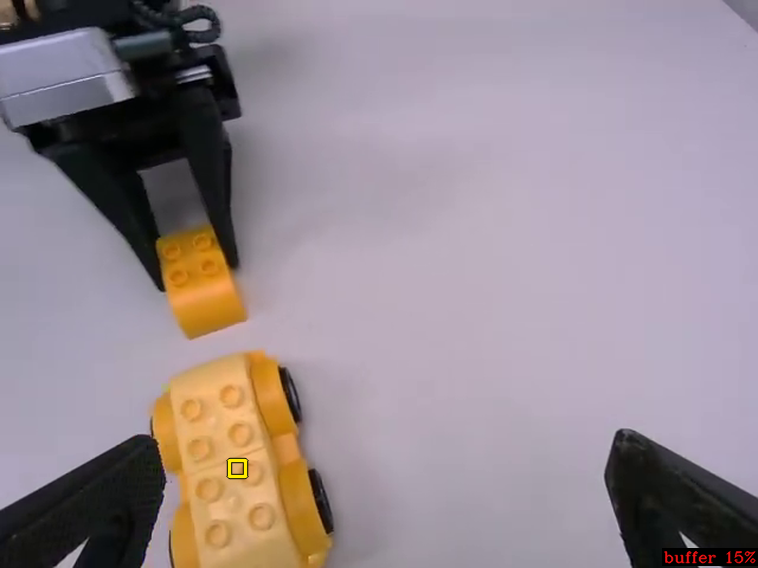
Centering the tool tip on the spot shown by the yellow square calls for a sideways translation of 0.055 metres to the left.
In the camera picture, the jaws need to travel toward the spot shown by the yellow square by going down.
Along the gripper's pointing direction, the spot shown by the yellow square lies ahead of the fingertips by 0.057 metres.
